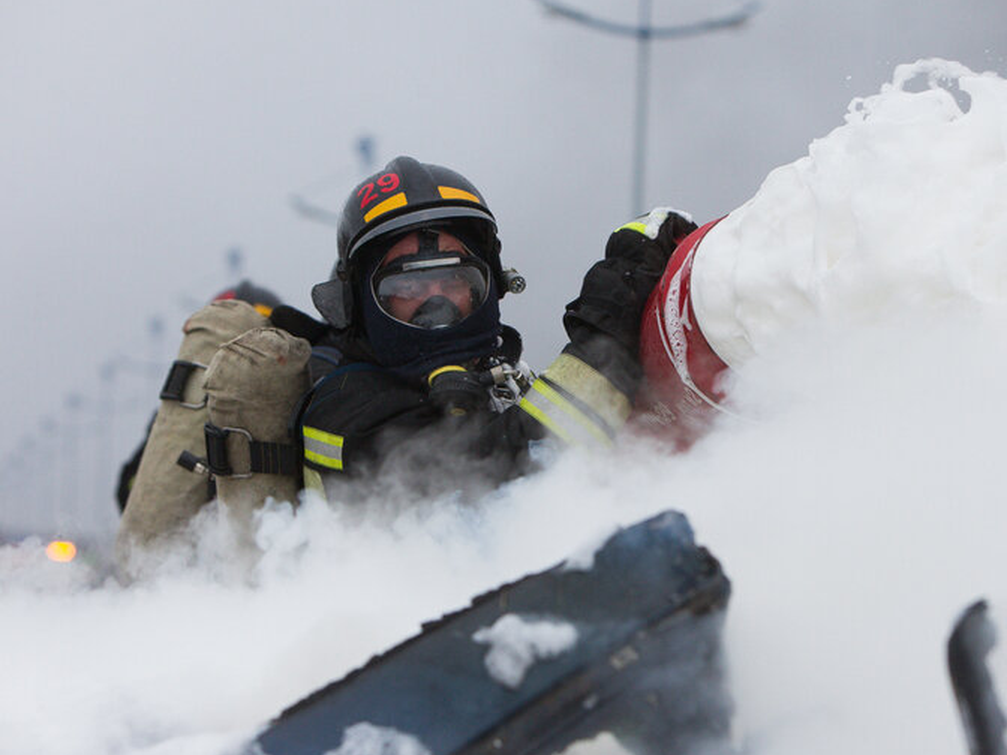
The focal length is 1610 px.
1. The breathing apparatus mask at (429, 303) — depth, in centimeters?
244.5 centimeters.
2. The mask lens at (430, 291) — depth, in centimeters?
245.9 centimeters.
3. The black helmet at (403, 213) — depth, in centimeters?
246.3 centimeters.
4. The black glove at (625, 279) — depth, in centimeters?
222.7 centimeters.
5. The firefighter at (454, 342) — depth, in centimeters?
242.2 centimeters.
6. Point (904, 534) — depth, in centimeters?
156.8 centimeters.
